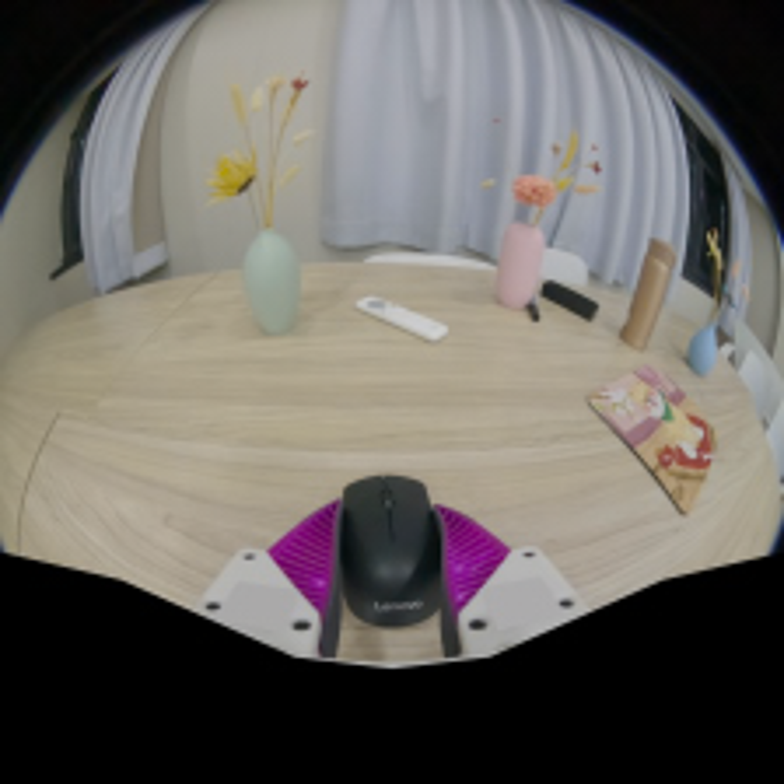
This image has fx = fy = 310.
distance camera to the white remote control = 42.4 cm
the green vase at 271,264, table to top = 12.7 cm
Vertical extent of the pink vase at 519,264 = 13.5 cm
